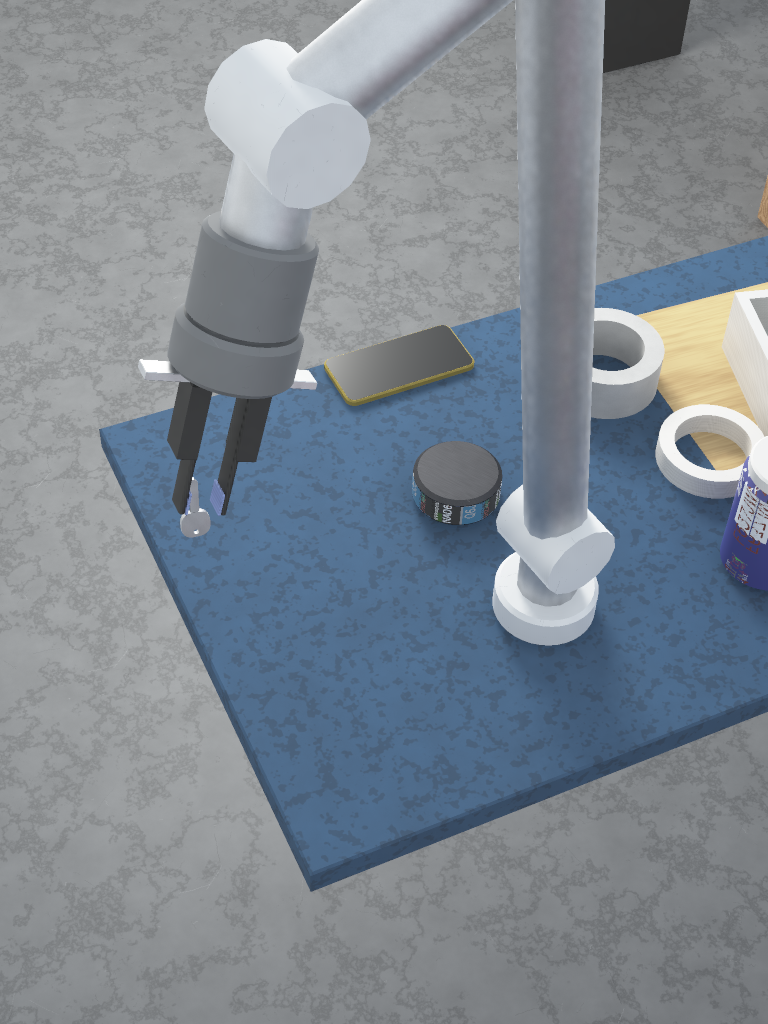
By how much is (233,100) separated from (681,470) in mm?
735

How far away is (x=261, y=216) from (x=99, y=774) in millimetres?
1410

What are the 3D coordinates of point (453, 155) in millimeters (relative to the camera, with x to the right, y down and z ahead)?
(139, -714, 3210)

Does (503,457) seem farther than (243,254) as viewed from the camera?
Yes

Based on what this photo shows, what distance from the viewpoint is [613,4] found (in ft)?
10.811

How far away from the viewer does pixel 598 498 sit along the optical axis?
155.1cm

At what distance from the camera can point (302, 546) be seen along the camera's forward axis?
4.919 ft

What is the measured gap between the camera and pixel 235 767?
224.0 cm

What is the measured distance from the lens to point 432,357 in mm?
1665

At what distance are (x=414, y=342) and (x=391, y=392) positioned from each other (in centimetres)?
7.7

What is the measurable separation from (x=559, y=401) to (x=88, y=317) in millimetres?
1795

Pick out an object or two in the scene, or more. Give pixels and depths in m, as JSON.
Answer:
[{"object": "can", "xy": [456, 482], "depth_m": 1.512}]

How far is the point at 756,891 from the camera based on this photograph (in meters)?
2.134

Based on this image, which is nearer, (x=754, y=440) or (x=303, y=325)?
(x=754, y=440)

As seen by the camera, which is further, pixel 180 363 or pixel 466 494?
pixel 466 494

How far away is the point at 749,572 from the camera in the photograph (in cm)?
146.2

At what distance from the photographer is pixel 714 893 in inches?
83.87

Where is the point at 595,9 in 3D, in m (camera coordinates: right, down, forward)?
(0.125, -0.297, 0.948)
